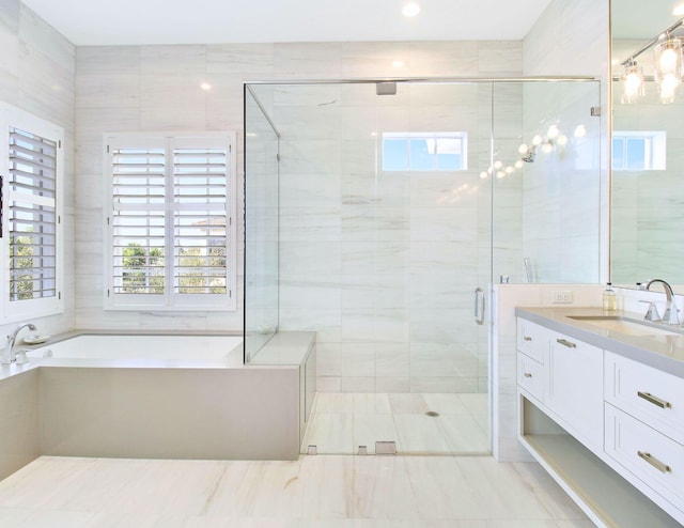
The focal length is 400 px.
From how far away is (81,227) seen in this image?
3.43 metres

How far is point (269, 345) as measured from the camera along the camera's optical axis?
2.46 meters

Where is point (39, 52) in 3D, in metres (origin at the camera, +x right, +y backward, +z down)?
(-2.29, -3.03, -1.60)

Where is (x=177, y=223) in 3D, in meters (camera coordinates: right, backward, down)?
(-1.39, -3.38, -0.34)

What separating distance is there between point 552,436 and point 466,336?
0.67 metres

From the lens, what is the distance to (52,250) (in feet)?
10.4

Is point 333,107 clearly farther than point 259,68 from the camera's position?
No

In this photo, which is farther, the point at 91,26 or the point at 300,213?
the point at 91,26

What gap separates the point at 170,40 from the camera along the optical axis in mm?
3311

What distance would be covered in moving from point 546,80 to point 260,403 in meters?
2.48

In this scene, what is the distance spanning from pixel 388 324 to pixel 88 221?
2736 mm

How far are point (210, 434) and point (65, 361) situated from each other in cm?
96

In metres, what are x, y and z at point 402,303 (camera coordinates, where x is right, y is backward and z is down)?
(0.37, -2.47, 0.24)

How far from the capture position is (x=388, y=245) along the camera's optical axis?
97.4 inches

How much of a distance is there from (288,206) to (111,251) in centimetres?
184

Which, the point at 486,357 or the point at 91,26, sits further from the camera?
the point at 91,26

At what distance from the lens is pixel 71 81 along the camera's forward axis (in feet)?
11.1

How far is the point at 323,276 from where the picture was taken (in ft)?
8.34

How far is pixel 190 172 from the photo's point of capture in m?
3.38

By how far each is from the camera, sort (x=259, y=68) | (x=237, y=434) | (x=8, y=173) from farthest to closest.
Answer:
(x=259, y=68), (x=8, y=173), (x=237, y=434)

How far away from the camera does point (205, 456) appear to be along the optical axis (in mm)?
2229

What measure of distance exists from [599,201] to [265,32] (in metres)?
2.72

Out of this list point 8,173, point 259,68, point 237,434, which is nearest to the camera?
point 237,434
